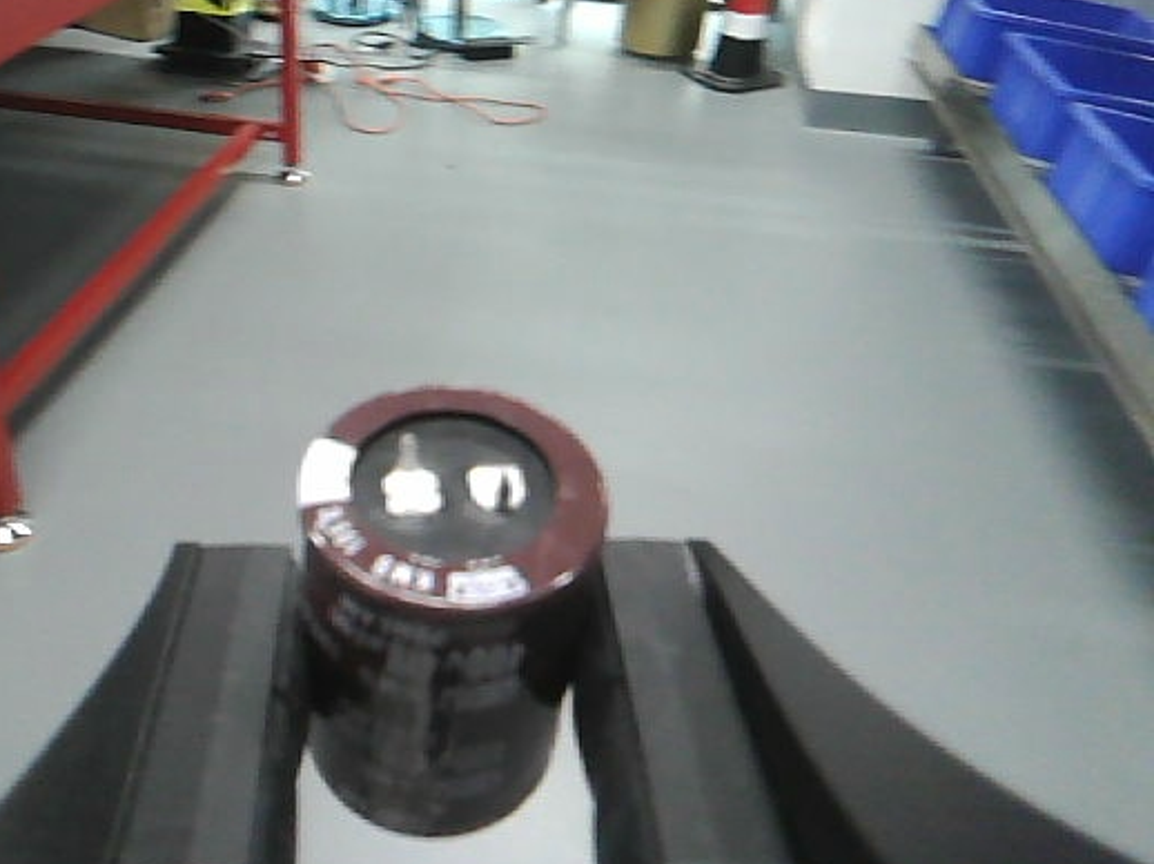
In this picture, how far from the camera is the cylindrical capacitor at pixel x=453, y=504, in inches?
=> About 4.3 inches.
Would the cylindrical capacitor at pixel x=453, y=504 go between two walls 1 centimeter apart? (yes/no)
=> No.
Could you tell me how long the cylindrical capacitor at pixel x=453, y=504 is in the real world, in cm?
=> About 5.1 centimeters.
